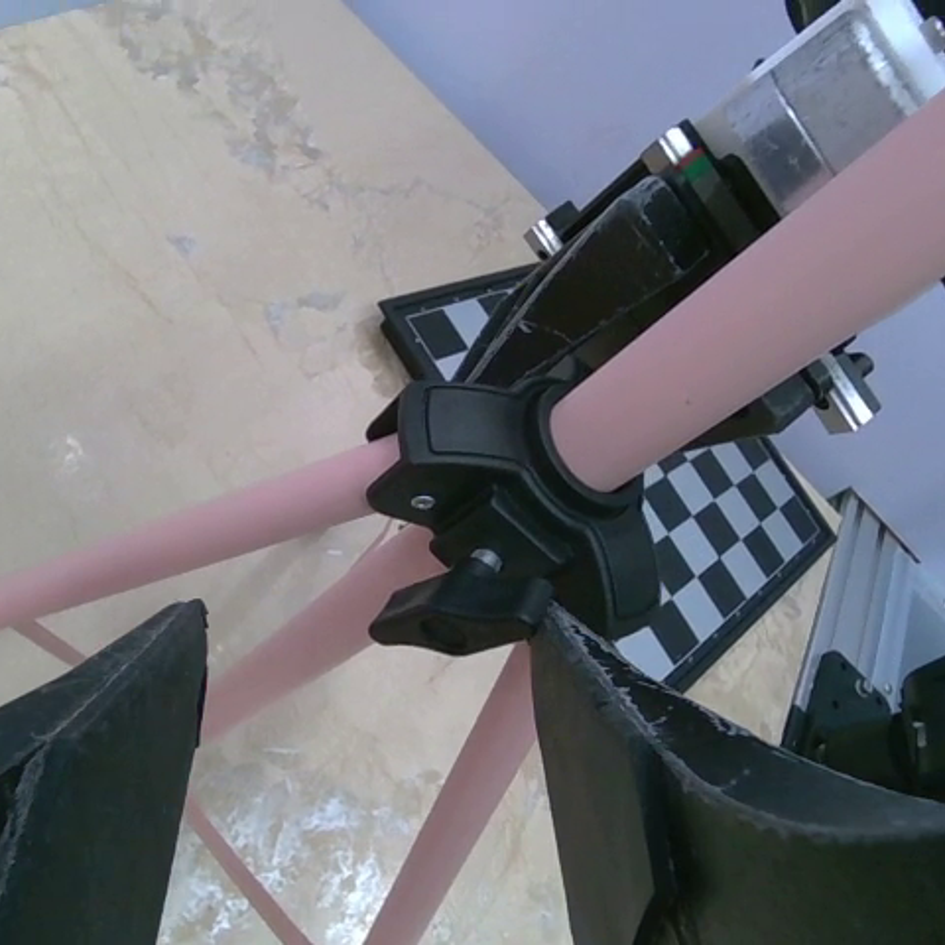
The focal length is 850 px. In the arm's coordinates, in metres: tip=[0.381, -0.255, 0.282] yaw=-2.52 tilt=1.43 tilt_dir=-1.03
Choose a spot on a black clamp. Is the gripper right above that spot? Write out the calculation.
Black clamp: pixel (540, 540)
Where the gripper would land: (73, 848)
Gap right in the image: about 0.024 m
Gap up in the image: about 0.013 m
Image right, in the arm's axes = (cos(yaw), sin(yaw)) = (cos(-2.52), sin(-2.52)) = (-0.813, -0.582)
Image up, in the arm's axes = (-sin(yaw), cos(yaw)) = (0.582, -0.813)
Move = gap right * image right + gap up * image up = 0.024 * (-0.813, -0.582) + 0.013 * (0.582, -0.813) = (-0.012, -0.025) m
Goal = tip + move = (0.381, -0.255) + (-0.012, -0.025) = (0.369, -0.280) m
Distance to move = sqrt((-0.012)^2 + (-0.025)^2) = 0.028 m
Lined up (within 0.02 m)? 0.028 >= 0.02, so no
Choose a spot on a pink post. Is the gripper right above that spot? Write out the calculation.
Pink post: pixel (499, 743)
Where the gripper would land: (73, 848)
Gap right in the image: about 0.047 m
Gap up in the image: about -0.009 m, ignoring height (the point only appears above the landing spot because of the viewpoint)
Image right, in the arm's axes = (cos(yaw), sin(yaw)) = (cos(-2.52), sin(-2.52)) = (-0.813, -0.582)
Image up, in the arm's axes = (-sin(yaw), cos(yaw)) = (0.582, -0.813)
Move = gap right * image right + gap up * image up = 0.047 * (-0.813, -0.582) + (-0.009) * (0.582, -0.813) = (-0.043, -0.020) m
Goal = tip + move = (0.381, -0.255) + (-0.043, -0.020) = (0.338, -0.275) m
Distance to move = sqrt((-0.043)^2 + (-0.020)^2) = 0.047 m
Lined up (within 0.02 m)? 0.047 >= 0.02, so no
